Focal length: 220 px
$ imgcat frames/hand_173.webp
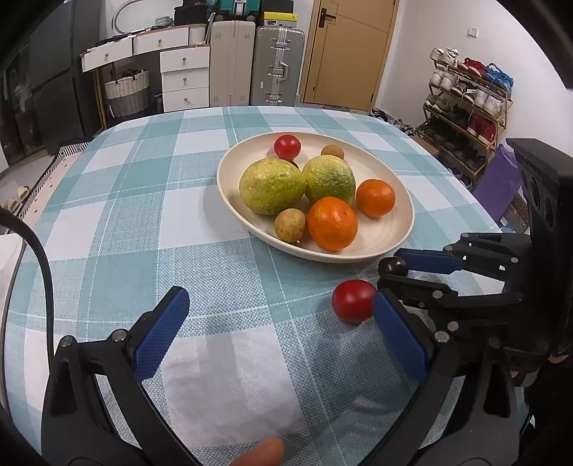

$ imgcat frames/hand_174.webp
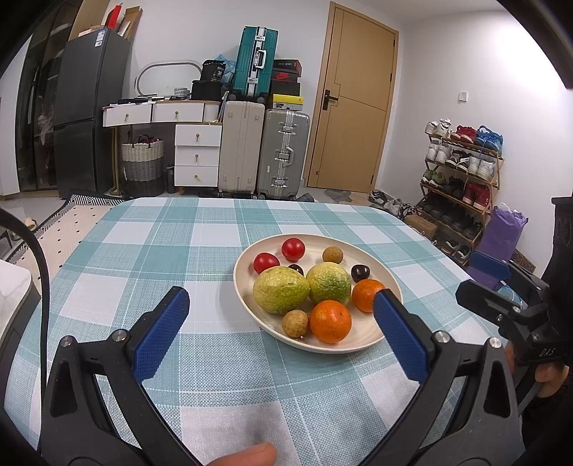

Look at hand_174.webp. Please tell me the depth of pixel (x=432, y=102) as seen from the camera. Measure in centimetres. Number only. 167.7
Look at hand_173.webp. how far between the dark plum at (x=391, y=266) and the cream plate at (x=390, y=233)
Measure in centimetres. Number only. 6.0
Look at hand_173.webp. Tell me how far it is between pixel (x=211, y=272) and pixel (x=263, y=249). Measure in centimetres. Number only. 5.1
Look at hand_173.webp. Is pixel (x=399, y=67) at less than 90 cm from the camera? no
